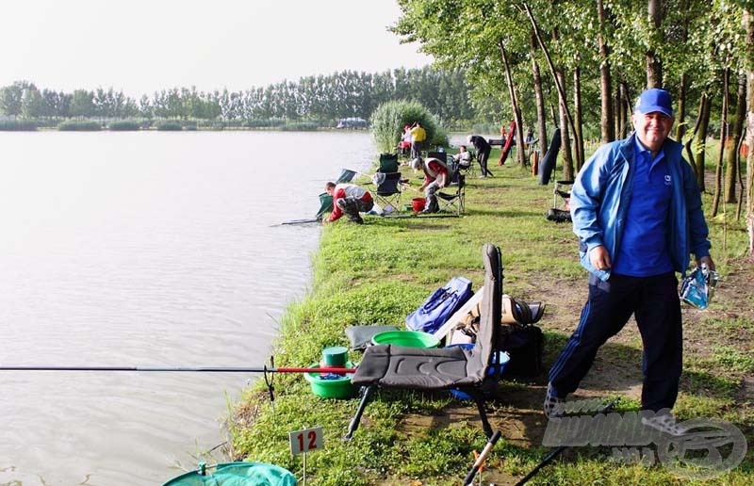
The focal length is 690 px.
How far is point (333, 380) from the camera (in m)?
4.430
